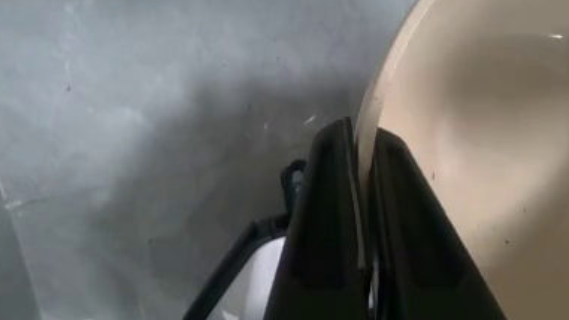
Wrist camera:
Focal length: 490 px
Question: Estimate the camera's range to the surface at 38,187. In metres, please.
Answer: 0.659 meters

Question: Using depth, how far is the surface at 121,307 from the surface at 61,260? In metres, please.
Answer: 0.102 meters

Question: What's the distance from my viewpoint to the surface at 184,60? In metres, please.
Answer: 0.642 meters

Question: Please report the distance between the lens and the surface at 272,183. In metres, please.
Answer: 0.675 meters

